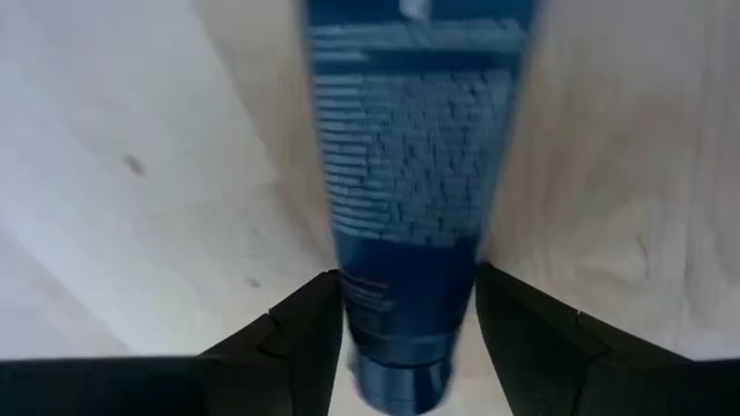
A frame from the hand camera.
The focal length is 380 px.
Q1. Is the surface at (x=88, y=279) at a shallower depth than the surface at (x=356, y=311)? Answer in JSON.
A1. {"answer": false}

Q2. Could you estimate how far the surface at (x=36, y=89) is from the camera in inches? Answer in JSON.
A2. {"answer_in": 3.3}

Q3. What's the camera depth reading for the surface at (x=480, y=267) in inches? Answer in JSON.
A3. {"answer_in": 4.0}

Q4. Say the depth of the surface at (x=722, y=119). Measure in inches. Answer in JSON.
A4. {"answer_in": 3.1}

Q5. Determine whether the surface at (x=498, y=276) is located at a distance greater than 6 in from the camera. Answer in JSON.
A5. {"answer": false}

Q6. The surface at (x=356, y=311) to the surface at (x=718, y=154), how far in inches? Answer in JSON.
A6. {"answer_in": 3.6}

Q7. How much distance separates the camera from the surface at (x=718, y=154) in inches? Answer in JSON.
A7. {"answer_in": 3.3}

